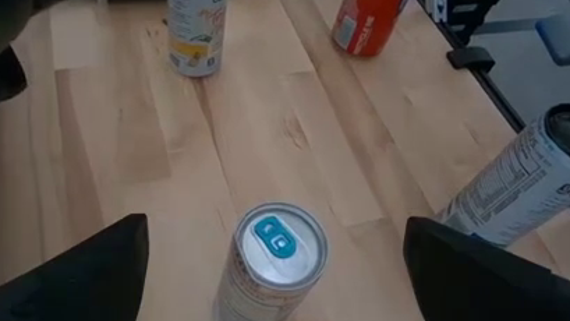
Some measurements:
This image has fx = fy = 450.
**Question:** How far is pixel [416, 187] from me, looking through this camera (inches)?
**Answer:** 17.9 in.

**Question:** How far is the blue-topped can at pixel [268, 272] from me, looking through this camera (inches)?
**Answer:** 9.3 in.

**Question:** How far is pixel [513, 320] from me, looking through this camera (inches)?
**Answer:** 3.0 in.

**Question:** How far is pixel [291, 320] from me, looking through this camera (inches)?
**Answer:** 14.0 in.

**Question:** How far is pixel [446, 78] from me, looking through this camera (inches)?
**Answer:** 21.9 in.

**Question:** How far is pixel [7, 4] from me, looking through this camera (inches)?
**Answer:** 5.7 in.

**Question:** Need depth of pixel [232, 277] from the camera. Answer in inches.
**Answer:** 10.2 in.

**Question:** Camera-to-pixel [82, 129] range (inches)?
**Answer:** 16.4 in.

